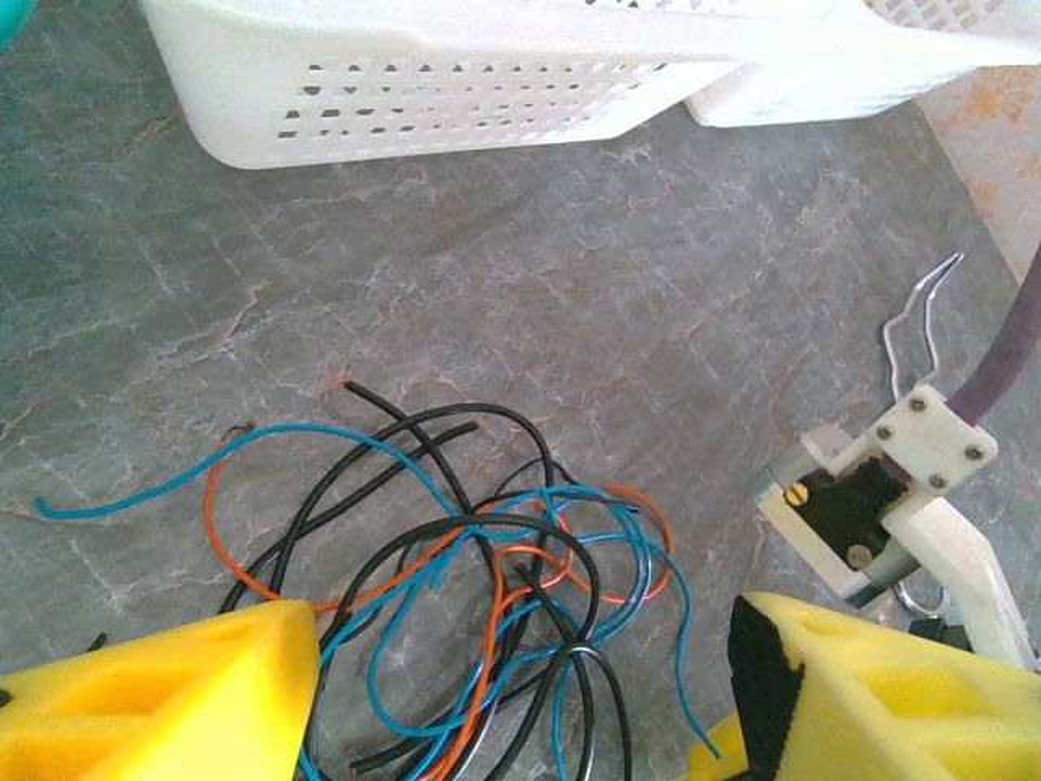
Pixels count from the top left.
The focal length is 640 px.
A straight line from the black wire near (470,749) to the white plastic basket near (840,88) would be 35.7 centimeters long.
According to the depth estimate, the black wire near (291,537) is 18.8 centimeters from the camera.
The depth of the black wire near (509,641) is 20.6 centimeters.
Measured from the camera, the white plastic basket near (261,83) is 16.1 centimeters away.
